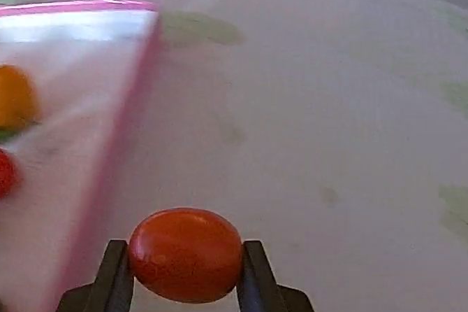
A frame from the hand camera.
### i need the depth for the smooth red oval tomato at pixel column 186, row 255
About 10.6 cm

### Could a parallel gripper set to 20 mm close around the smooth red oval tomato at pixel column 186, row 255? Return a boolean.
False

